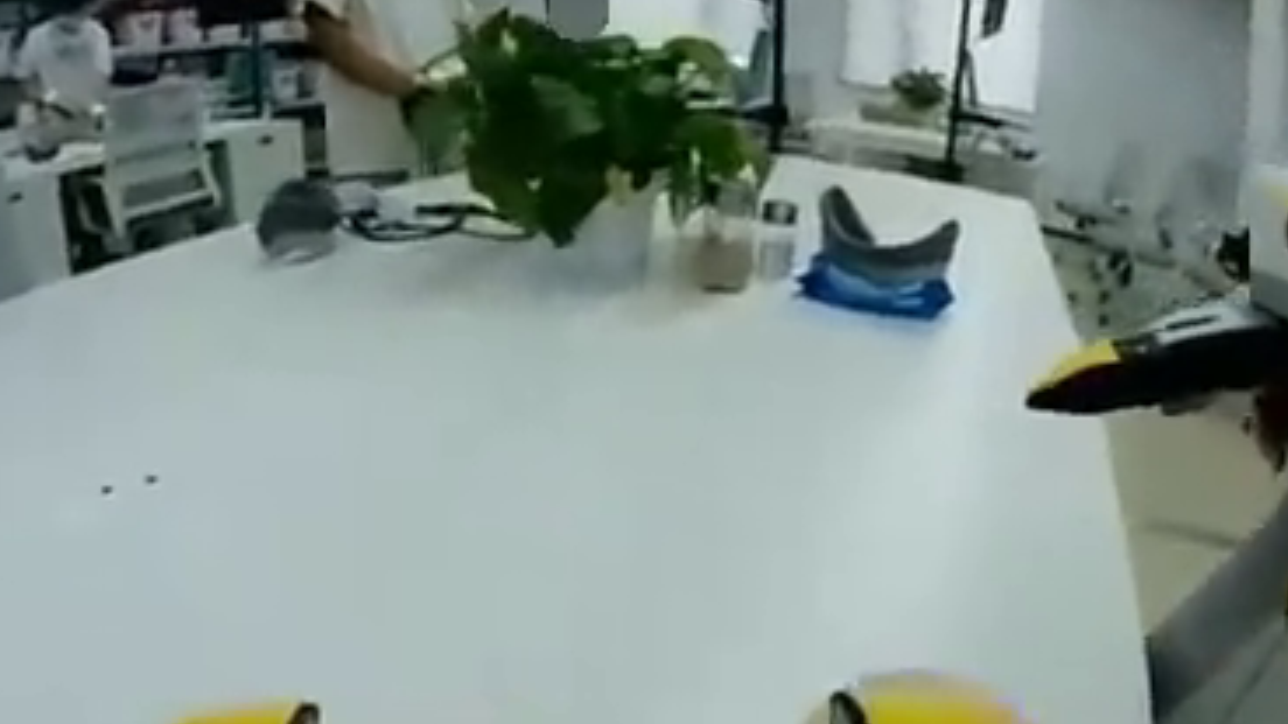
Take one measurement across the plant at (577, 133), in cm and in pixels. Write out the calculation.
True size ≈ 38.3 cm
Endpoints: (421, 111), (761, 160)
Apparent size = sqrt((761 - 421)^2 + (160 - 111)^2) = 344 px
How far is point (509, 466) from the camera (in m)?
0.482
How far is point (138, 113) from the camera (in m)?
2.515
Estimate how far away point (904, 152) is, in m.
3.205
